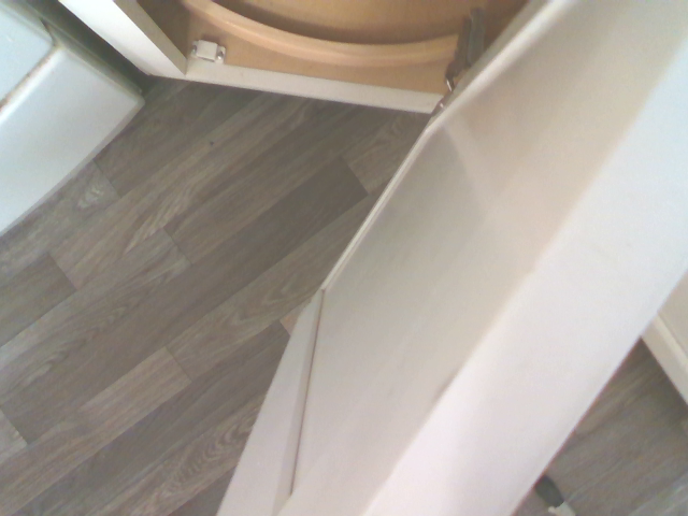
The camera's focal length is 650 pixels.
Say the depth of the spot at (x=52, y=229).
approximately 86.6 cm
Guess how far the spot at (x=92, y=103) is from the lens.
approximately 67.8 cm
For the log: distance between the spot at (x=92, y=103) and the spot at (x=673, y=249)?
approximately 67.2 cm
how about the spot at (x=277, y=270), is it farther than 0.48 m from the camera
yes
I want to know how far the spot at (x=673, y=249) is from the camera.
approximately 10.2 cm
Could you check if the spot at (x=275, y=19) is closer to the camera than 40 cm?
no
